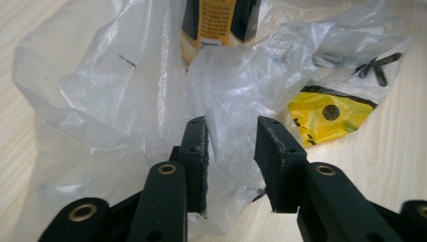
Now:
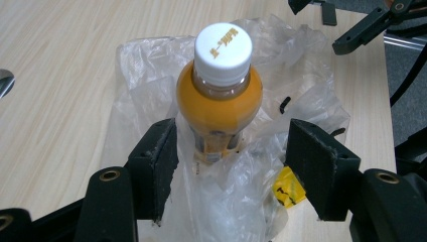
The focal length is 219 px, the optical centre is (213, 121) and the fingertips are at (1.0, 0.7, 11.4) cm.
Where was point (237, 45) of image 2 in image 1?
out of view
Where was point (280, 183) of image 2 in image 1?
[297, 111]
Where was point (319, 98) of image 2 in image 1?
[372, 11]
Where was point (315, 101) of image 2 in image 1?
[366, 14]
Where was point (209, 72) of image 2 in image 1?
out of view
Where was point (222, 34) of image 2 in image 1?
out of view
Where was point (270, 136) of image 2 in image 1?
[304, 25]
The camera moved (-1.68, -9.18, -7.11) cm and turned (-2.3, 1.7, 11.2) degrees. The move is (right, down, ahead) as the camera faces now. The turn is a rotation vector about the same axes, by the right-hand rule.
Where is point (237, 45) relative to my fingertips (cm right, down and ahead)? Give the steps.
In image 1: out of view, so can't triangulate
Depth by eye: about 11.0 cm
Right of the camera = (x - centre x) * depth / focal length = (237 - 213) * 11.0 / 219 = 1.2 cm
Down from the camera = (y - centre y) * depth / focal length = (45 - 121) * 11.0 / 219 = -3.8 cm
Offset = (right, down, depth) - fingertips = (1.2, -3.8, 11.0) - (1.0, 0.7, 11.4) = (0.2, -4.5, -0.4) cm
Would the fingertips close on that exact spot? no
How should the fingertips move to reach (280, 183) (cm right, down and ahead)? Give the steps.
In image 1: (297, 111)
Lens distortion: small
Corrected for the turn = (297, 111) rotated by (2.3, -1.7, -11.2) degrees = (286, 87)
Disparity in y = 87 - 183 = -96 px
Pixels from centre = 87 - 121 = -34 px
Depth = (focal length * move down - pixels from centre * move ahead) / disparity = (219 * (-9.18) - (-34) * (-7.11)) / (-96) = (-2010.42 - 241.74) / (-96) = -2252.16 / (-96) = 23.5 cm
Right of the camera = (x - centre x) * depth / focal length = (280 - 213) * 23.5 / 219 = 7.2 cm
Down from the camera = (y - centre y) * depth / focal length = (183 - 121) * 23.5 / 219 = 6.7 cm
Offset = (right, down, depth) - fingertips = (7.2, 6.7, 23.5) - (1.0, 0.7, 11.4) = (6.2, 6.0, 12.1) cm
Would the fingertips close on that exact spot? no
